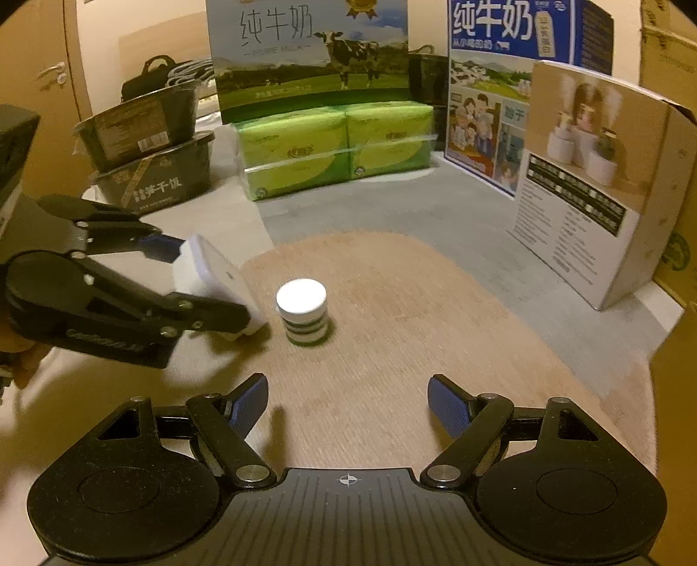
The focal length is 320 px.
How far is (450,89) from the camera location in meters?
0.388

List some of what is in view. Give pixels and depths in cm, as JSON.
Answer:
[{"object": "adapter", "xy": [218, 279], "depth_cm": 17.5}, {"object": "small jar", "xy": [302, 314], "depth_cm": 18.7}, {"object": "humidifier box", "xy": [601, 174], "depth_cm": 17.2}, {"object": "round tan mat", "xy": [414, 327], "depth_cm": 21.5}, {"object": "blue milk carton", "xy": [492, 87], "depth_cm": 31.6}, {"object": "cow-print milk carton", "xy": [309, 57], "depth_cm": 32.9}]

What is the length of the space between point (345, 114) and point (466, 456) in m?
0.385

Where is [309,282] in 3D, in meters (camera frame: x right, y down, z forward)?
(-0.023, -0.012, 0.204)

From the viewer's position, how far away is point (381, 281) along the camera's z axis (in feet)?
0.825

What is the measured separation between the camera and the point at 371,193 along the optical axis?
370 millimetres

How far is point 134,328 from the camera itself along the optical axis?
0.370 ft

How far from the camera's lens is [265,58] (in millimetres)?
313

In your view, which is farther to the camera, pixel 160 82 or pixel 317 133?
pixel 160 82

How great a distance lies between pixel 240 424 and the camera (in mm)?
98

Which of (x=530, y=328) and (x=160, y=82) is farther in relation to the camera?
(x=160, y=82)

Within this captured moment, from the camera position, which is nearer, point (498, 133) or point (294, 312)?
point (294, 312)

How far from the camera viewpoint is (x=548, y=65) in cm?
17.2

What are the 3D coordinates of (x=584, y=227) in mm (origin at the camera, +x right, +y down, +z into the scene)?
(190, -59, 205)

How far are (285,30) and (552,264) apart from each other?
0.403 metres

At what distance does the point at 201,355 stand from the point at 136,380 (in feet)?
0.177

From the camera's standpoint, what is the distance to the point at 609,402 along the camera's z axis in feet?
0.502

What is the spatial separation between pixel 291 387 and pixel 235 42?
393mm
